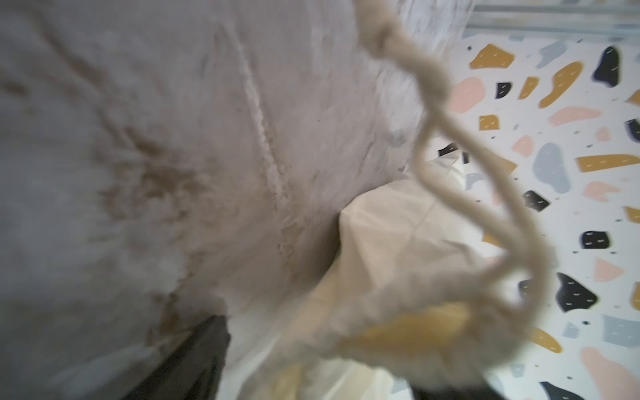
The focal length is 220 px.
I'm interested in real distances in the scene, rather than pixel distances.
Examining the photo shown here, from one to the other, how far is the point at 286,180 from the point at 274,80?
39 mm

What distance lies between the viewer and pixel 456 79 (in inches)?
14.16

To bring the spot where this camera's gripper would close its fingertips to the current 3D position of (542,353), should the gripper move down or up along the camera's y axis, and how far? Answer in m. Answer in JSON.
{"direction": "down", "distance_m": 0.131}

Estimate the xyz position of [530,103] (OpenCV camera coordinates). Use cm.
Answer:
(30.5, -12.6, 31.6)

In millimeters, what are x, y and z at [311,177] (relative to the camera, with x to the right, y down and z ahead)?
(-2, -10, 116)

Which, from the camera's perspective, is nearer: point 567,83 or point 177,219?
point 177,219

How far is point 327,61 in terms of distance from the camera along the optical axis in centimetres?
9.3

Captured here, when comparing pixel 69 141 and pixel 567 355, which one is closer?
pixel 69 141

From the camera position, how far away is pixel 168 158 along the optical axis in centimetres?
5.7

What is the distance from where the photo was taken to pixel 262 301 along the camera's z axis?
0.122m

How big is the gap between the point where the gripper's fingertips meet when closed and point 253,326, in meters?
0.047

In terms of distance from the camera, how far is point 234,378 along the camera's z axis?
0.415ft

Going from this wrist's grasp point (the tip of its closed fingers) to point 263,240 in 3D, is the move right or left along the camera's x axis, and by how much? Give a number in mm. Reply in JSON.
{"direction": "left", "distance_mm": 24}

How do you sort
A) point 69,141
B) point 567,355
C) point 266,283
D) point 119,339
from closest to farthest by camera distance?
point 69,141 → point 119,339 → point 266,283 → point 567,355

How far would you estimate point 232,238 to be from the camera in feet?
0.280

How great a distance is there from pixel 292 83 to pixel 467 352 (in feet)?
0.321

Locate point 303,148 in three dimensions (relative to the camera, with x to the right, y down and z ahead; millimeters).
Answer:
(-5, -21, 102)

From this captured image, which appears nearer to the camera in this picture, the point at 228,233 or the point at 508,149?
the point at 228,233

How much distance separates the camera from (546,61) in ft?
1.029

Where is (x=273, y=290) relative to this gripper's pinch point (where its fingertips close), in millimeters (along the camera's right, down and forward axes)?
(-24, -2, 32)

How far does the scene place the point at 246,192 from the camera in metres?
0.083

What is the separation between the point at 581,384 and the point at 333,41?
0.440m

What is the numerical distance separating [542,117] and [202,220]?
1.433 feet

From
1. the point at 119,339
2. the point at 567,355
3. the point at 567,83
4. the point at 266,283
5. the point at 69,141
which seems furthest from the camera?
the point at 567,83

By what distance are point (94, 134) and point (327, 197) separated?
0.111m

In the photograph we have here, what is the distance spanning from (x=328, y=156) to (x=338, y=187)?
32mm

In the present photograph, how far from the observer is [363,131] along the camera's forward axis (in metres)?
0.150
